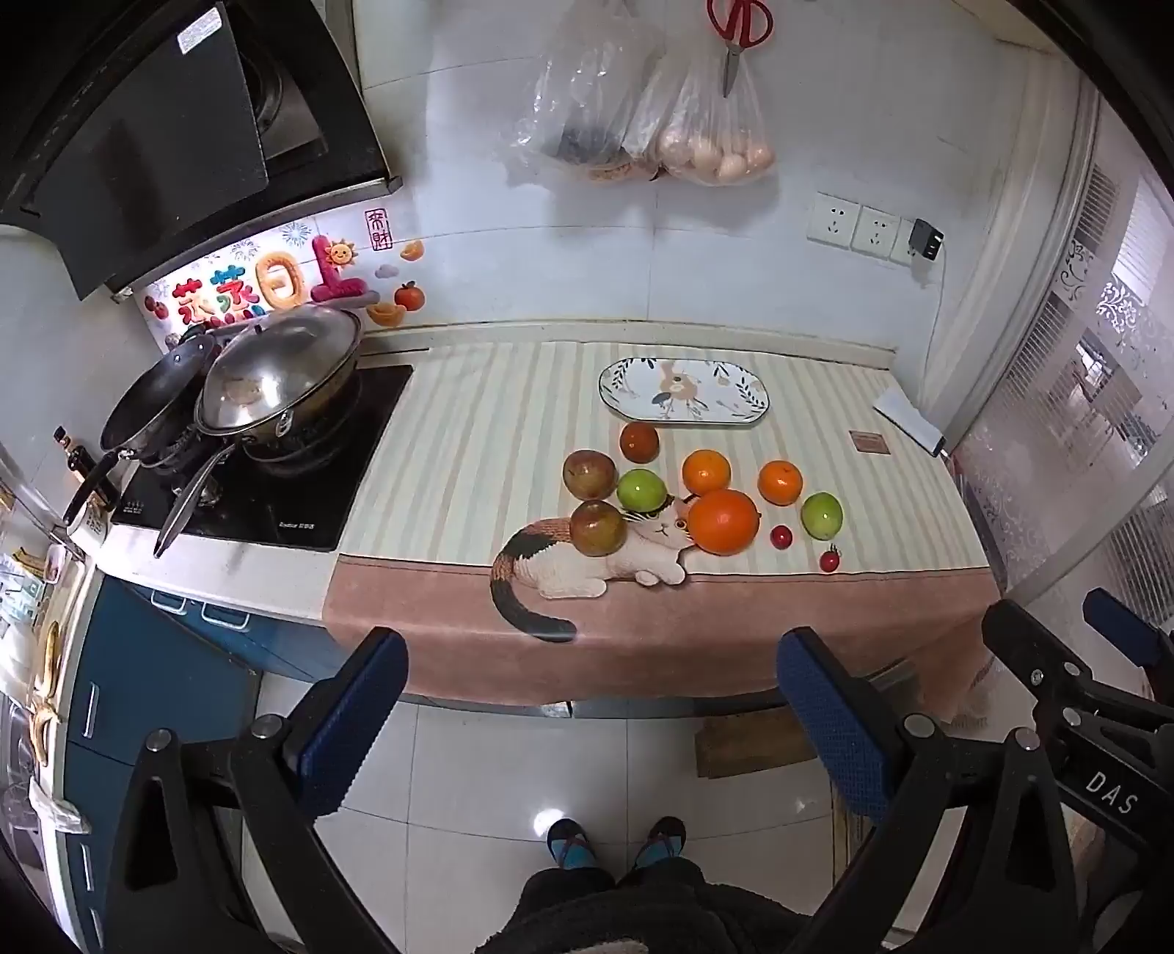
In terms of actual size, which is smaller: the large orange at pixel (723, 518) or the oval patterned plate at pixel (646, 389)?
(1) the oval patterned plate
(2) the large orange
2
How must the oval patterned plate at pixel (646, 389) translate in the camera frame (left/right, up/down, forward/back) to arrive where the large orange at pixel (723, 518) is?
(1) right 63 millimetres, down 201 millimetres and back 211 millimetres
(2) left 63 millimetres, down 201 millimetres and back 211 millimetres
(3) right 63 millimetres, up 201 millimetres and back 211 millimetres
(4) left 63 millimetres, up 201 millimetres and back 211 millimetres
1
